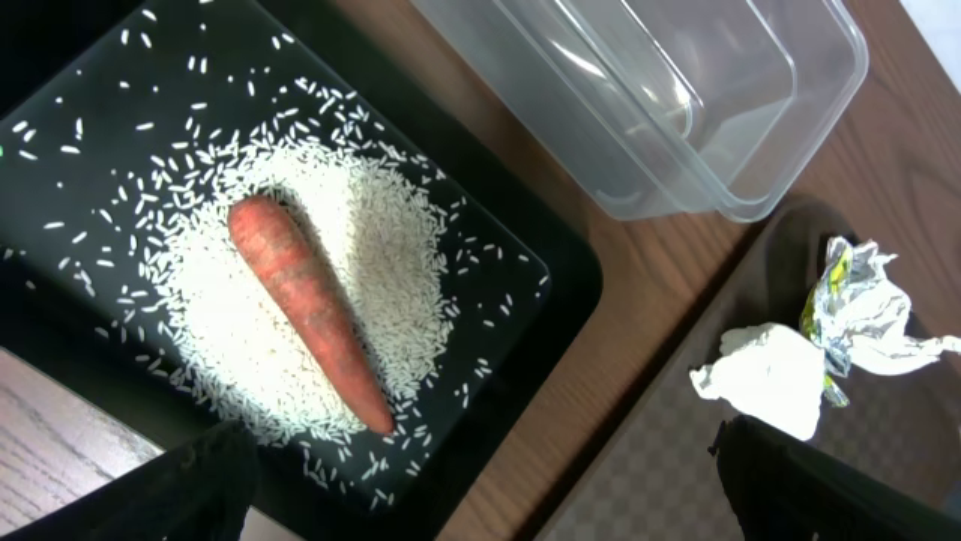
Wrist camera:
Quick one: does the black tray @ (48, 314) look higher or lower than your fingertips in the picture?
Higher.
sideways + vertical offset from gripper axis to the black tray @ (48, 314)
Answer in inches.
Left by 7.4 inches / down by 1.4 inches.
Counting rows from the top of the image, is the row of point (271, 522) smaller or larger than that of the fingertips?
Larger.
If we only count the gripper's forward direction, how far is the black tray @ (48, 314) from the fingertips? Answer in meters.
0.108 meters.
